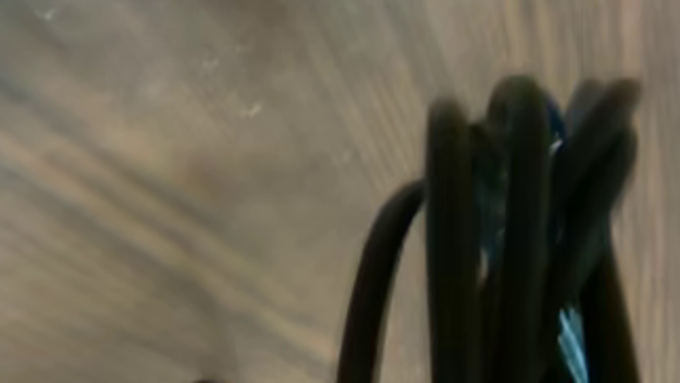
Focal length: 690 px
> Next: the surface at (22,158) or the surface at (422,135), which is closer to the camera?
The surface at (22,158)
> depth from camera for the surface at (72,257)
21.6 centimetres
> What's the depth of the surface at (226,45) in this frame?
19.7 centimetres
